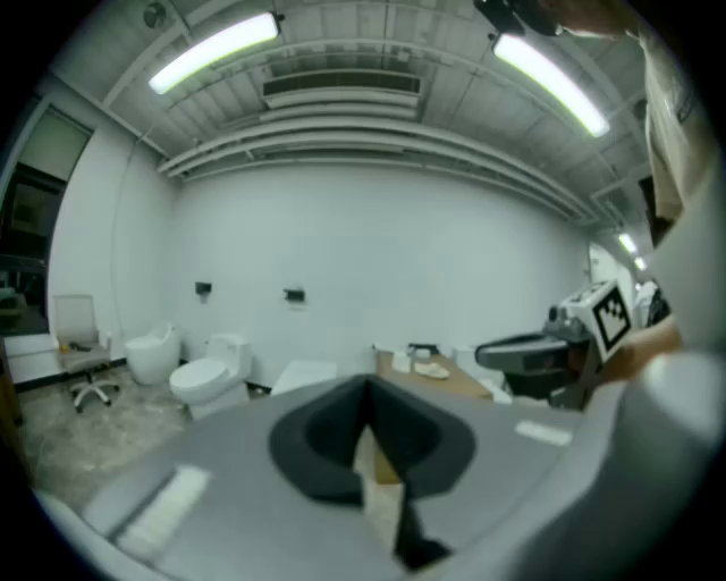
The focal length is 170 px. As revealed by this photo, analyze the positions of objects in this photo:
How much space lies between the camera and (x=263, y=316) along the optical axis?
149.3cm

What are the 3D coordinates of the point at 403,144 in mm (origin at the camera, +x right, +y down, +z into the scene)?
(340, -1306, 1232)

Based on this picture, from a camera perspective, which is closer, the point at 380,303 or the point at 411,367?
the point at 411,367

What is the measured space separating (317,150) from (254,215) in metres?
0.952

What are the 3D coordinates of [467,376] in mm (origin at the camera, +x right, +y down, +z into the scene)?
(691, 575, 979)

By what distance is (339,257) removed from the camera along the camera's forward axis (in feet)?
5.009

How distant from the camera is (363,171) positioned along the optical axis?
5.103ft

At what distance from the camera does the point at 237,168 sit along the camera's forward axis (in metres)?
1.518

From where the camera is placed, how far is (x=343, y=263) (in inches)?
60.08

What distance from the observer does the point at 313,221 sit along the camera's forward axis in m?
1.527

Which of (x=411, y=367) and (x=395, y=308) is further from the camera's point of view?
(x=395, y=308)

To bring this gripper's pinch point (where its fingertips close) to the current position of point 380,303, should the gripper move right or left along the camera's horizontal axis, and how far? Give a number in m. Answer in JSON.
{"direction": "right", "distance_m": 0.131}

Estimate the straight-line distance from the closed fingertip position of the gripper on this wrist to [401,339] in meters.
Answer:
1.505

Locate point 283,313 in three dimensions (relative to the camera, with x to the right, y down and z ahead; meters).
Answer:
(-0.766, 0.214, 1.499)

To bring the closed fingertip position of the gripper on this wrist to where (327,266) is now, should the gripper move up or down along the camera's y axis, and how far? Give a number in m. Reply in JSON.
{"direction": "up", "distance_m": 0.279}

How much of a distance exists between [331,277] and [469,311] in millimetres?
1379

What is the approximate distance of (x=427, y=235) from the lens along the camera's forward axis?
155.7cm

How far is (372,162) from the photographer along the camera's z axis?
4.896 ft

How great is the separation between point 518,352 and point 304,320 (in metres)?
1.555

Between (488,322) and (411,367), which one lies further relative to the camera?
(488,322)

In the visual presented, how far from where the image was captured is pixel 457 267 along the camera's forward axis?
155.9 centimetres

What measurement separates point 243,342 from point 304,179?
5.475 ft

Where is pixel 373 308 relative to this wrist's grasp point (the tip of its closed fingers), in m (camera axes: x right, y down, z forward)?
(0.070, 0.102, 1.415)

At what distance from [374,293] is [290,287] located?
77.6cm

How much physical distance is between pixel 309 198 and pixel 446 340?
195.1cm
